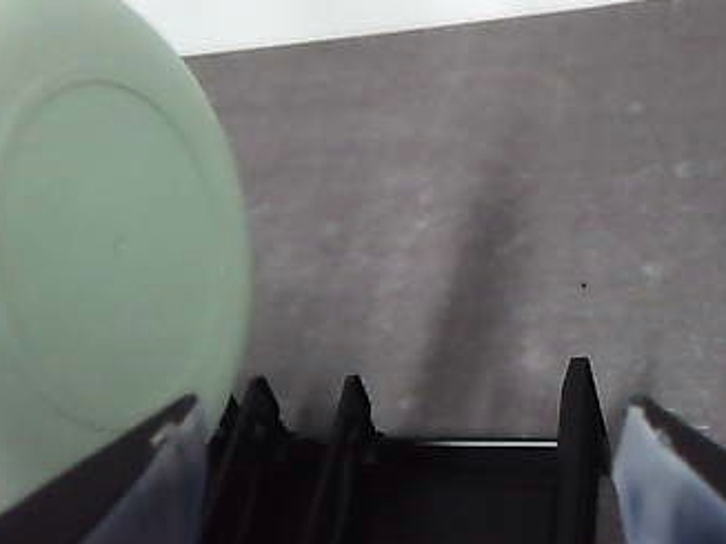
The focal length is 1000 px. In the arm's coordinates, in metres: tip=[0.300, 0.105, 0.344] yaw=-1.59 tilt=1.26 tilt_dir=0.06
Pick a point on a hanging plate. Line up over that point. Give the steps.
Hanging plate: at (9, 243)
Going straight down, the gripper lands: below the image
Error right in the image ~ -0.140 m
Error up in the image ~ 0.144 m
Image right, in the arm's axes = (cos(yaw), sin(yaw)) = (cos(-1.59), sin(-1.59)) = (-0.019, -1.000)
Image up, in the arm's axes = (-sin(yaw), cos(yaw)) = (1.000, -0.019)
Move = error right * image right + error up * image up = -0.140 * (-0.019, -1.000) + 0.144 * (1.000, -0.019) = (0.147, 0.137) m
Target = tip + move = (0.300, 0.105) + (0.147, 0.137) = (0.447, 0.242) m
Length of the move = sqrt(0.147**2 + 0.137**2) = 0.201 m
Lined up already (within 0.02 m)? 0.201 >= 0.02, so no
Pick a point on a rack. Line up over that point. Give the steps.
Rack: at (420, 531)
Going straight down, the gripper lands: below the image
Error right in the image ~ -0.066 m
Error up in the image ~ 0.198 m
Image right, in the arm's axes = (cos(yaw), sin(yaw)) = (cos(-1.59), sin(-1.59)) = (-0.019, -1.000)
Image up, in the arm's axes = (-sin(yaw), cos(yaw)) = (1.000, -0.019)
Move = error right * image right + error up * image up = -0.066 * (-0.019, -1.000) + 0.198 * (1.000, -0.019) = (0.199, 0.062) m
Target = tip + move = (0.300, 0.105) + (0.199, 0.062) = (0.499, 0.167) m
Length of the move = sqrt(0.199**2 + 0.062**2) = 0.208 m
Lined up already (within 0.02 m)? 0.208 >= 0.02, so no
